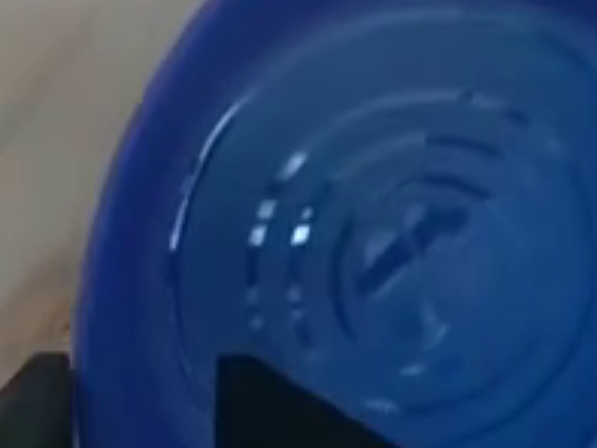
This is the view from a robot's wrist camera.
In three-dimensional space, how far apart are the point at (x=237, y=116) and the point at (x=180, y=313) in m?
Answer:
0.027
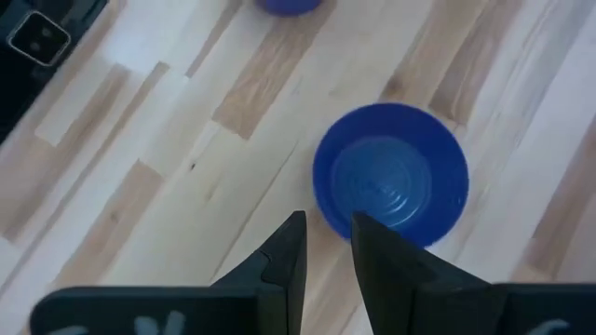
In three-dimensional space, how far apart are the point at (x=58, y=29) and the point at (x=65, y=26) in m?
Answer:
0.013
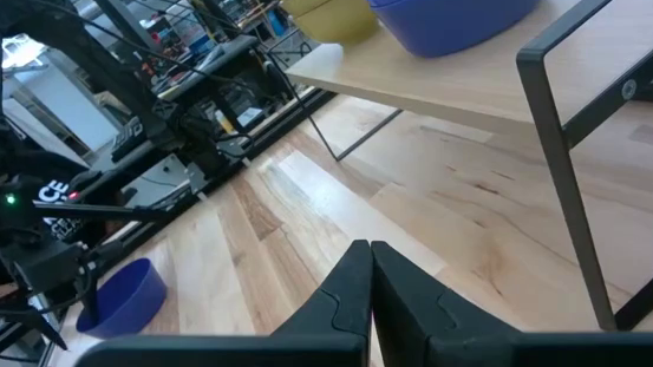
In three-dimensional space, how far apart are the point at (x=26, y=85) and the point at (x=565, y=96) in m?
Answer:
4.644
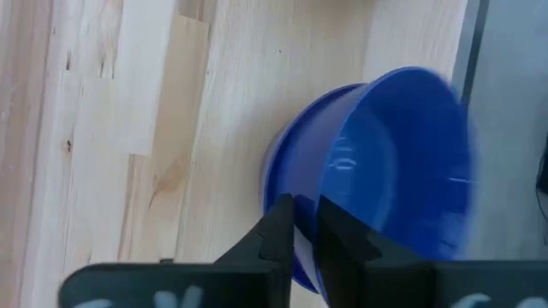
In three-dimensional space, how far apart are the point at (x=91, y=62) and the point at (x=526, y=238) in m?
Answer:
2.417
